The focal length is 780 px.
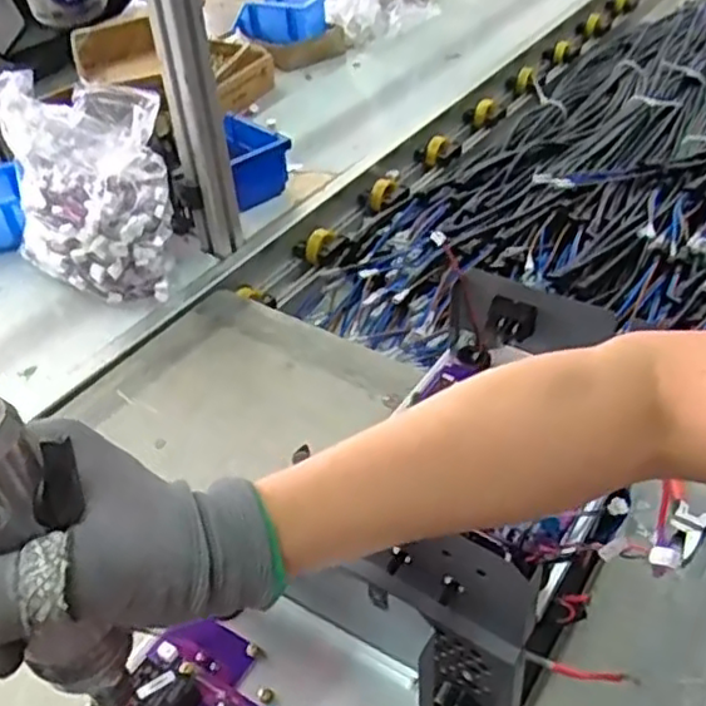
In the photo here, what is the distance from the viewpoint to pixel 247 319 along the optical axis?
0.828 metres

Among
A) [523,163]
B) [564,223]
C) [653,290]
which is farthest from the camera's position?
[523,163]

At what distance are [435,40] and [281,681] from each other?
4.224 ft

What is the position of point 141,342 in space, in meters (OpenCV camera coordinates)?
(-0.225, -0.011, 0.820)

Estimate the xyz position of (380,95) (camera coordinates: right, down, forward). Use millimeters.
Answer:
(50, -466, 1412)

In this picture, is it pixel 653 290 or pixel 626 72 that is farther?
pixel 626 72

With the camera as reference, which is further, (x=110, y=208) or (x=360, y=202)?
(x=360, y=202)

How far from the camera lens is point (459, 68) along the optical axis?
1.462 meters

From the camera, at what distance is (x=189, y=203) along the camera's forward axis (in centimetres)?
88.8

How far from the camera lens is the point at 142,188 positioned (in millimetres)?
812

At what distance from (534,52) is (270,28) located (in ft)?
1.540

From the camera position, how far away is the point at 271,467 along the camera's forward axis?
2.251 feet

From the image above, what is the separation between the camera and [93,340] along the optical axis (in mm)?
829

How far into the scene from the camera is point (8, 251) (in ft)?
3.097

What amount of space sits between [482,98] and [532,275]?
44.6 cm

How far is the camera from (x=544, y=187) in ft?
3.440

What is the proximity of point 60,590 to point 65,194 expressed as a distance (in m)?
0.661

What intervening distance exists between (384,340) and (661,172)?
0.511 m

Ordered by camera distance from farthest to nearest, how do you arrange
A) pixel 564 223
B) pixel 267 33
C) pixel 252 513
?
pixel 267 33, pixel 564 223, pixel 252 513

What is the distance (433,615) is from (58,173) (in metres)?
0.623

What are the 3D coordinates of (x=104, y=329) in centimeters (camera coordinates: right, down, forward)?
(-26.9, -2.6, 83.9)

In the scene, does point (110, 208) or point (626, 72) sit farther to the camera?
point (626, 72)

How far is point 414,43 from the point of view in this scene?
4.591 ft
